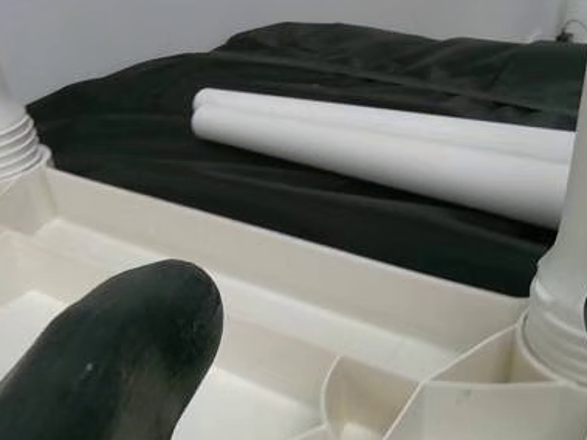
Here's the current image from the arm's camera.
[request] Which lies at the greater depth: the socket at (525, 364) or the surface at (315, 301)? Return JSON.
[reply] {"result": "surface at (315, 301)"}
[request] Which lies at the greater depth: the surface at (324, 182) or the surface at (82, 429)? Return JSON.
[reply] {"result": "surface at (324, 182)"}
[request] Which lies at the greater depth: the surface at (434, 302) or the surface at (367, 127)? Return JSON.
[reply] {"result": "surface at (367, 127)"}
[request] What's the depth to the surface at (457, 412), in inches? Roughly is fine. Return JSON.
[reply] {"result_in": 9}
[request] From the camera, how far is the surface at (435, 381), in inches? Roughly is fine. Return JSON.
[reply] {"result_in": 9}
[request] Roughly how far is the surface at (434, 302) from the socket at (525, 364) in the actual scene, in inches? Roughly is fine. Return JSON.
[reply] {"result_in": 2}
